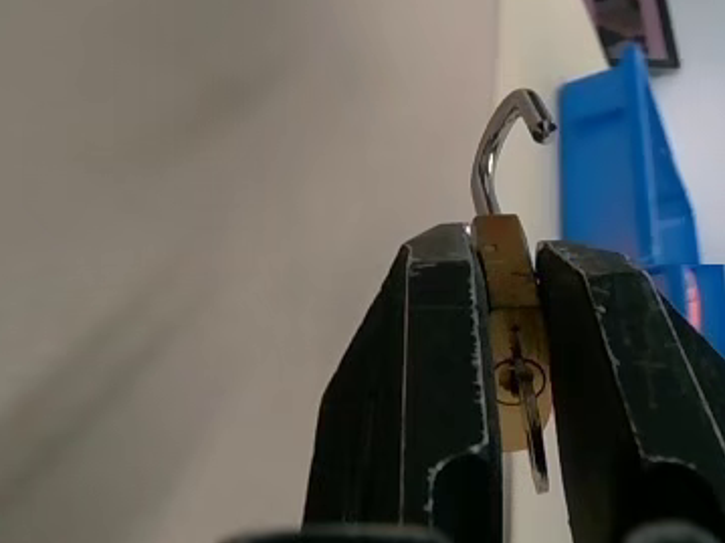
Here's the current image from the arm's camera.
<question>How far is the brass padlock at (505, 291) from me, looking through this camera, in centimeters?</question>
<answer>9.4 cm</answer>
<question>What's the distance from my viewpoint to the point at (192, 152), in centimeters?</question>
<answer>19.5 cm</answer>
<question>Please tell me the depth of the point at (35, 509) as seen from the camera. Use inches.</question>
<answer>5.7 in</answer>
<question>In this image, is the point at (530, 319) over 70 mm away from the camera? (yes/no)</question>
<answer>yes</answer>
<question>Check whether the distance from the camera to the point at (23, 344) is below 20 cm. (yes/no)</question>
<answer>yes</answer>
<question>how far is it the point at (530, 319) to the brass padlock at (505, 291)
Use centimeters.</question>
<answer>0.5 cm</answer>
